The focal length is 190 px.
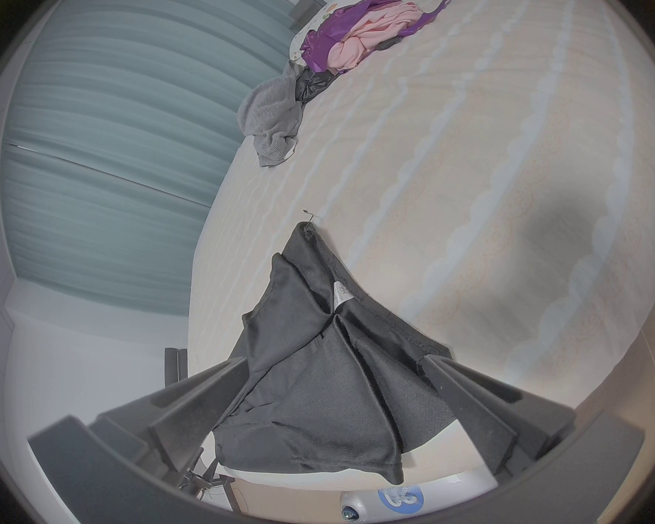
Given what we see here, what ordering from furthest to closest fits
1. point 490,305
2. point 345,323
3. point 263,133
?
point 263,133 → point 345,323 → point 490,305

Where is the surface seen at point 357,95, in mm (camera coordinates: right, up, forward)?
(45, 260, 241)

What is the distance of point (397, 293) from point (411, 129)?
16.0 centimetres

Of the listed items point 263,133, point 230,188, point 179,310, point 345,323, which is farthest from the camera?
point 179,310

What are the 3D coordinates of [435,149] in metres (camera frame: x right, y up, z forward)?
(0.093, 0.097, 0.137)

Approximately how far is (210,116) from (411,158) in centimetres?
157.1

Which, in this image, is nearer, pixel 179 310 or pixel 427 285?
pixel 427 285

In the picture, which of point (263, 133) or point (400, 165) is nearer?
point (400, 165)

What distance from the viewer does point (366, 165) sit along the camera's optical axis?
0.194m

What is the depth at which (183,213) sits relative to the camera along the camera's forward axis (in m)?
1.394

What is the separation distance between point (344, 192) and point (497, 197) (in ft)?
0.493

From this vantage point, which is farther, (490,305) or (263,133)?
(263,133)

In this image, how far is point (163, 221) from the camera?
4.402ft

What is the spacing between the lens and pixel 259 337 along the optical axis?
25.5 centimetres

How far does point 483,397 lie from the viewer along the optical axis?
0.045m

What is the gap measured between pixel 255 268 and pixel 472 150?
34.6cm

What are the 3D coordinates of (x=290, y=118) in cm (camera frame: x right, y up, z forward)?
(-8.5, 32.5, 37.1)

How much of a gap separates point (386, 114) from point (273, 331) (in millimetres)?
301

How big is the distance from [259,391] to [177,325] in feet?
8.671

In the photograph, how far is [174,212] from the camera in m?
1.347

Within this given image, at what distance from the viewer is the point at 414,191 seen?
148 mm

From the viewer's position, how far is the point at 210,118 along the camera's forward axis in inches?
41.01

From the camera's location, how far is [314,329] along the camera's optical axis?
6.93 inches
